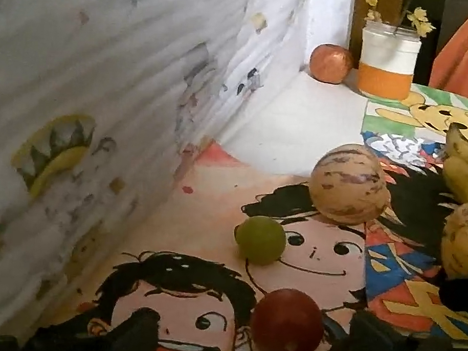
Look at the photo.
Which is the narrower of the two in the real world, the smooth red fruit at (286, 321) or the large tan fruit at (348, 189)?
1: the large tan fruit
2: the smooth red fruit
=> 2
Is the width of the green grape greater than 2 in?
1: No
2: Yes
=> 1
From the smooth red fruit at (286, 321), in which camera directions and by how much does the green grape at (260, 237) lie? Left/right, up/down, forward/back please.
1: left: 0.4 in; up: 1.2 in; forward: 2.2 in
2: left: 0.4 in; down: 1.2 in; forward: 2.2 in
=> 1
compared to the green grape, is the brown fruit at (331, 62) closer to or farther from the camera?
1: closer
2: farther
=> 2
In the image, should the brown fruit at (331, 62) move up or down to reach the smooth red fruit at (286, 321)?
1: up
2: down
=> 2
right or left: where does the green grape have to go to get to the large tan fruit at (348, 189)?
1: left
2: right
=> 2
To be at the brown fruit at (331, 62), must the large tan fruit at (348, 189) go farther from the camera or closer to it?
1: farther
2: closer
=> 1
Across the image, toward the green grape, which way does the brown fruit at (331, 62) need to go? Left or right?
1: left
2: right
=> 1
